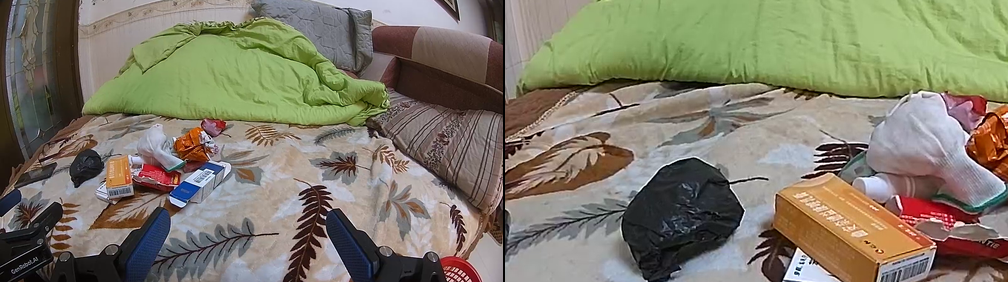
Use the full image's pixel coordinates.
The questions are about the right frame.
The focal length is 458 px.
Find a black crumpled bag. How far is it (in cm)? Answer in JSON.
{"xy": [678, 215], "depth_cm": 27.2}
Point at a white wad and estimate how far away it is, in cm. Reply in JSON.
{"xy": [917, 144], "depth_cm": 28.7}
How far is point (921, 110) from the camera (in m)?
0.29
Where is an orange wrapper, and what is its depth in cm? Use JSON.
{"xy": [1001, 144], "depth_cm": 31.1}
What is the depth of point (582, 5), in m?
1.01
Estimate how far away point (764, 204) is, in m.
0.35
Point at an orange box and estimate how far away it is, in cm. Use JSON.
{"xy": [853, 232], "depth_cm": 24.8}
